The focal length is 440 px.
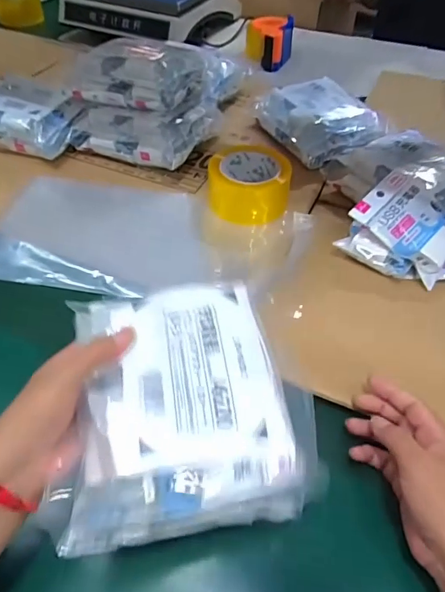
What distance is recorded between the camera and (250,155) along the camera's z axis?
1.981 feet

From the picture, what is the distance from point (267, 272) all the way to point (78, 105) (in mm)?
410

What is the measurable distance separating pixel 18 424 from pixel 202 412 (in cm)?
11.9

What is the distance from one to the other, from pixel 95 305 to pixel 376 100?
759 millimetres

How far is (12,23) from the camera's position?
3.487 ft

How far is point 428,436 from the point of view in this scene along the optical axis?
35.2 centimetres

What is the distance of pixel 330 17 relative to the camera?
1456 millimetres

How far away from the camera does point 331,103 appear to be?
67.1 centimetres

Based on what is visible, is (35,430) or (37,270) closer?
(35,430)

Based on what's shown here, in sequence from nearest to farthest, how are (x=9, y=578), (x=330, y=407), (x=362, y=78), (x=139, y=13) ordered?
(x=9, y=578) → (x=330, y=407) → (x=139, y=13) → (x=362, y=78)

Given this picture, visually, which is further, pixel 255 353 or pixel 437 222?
pixel 437 222

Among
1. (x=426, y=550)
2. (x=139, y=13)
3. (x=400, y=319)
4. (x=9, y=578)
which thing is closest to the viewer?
(x=426, y=550)

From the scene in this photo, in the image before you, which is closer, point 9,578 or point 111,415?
point 111,415

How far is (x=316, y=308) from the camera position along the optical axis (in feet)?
1.656

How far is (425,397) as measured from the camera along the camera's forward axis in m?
0.418

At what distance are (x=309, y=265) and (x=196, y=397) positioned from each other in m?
0.293

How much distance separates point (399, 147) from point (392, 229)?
18.4 cm

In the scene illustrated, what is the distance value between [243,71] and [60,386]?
72.3 cm

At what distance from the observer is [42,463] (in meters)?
0.287

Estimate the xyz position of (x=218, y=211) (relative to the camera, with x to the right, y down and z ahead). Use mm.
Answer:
(-5, -117, 604)

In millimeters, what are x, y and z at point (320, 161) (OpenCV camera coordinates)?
(148, -203, 662)

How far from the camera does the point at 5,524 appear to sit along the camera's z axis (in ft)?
0.936

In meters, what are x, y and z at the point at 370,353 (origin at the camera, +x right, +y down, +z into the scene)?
(0.156, 0.060, 0.462)
